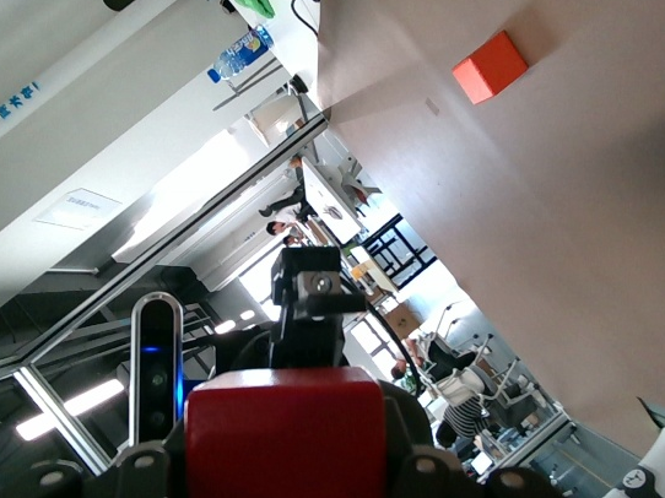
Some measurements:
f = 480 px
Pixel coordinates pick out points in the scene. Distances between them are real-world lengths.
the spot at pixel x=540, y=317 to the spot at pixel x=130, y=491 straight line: 105.8 centimeters.
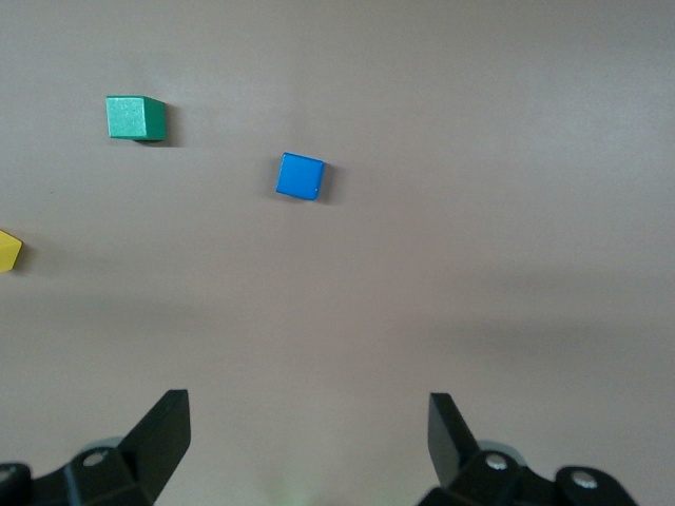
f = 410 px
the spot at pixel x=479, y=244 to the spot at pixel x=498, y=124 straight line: 15.6 centimeters.
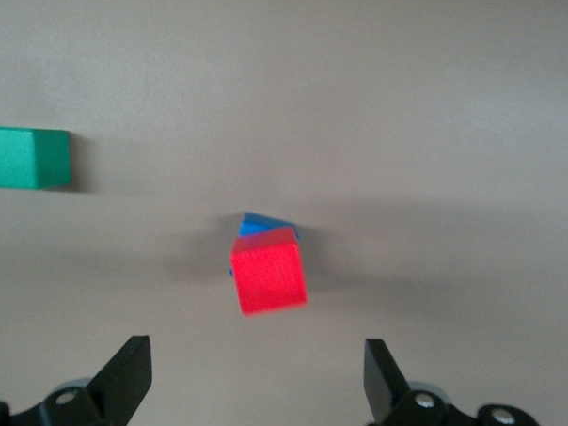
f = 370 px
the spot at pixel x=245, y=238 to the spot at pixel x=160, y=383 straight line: 21.3 centimeters.
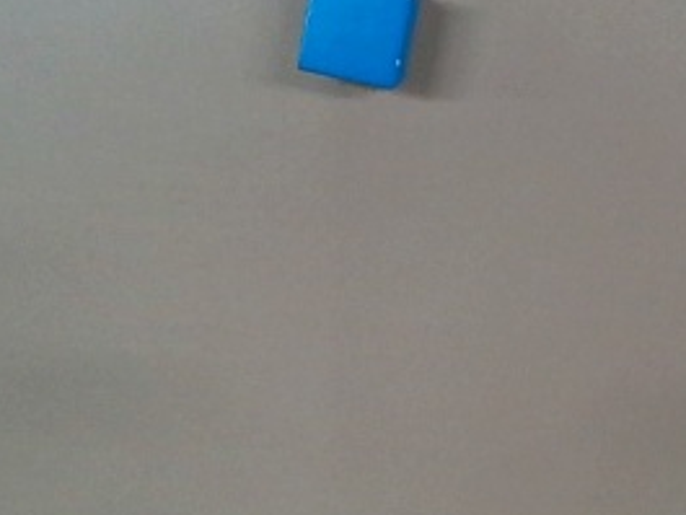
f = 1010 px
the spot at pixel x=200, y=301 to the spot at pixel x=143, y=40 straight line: 15.1 centimeters.
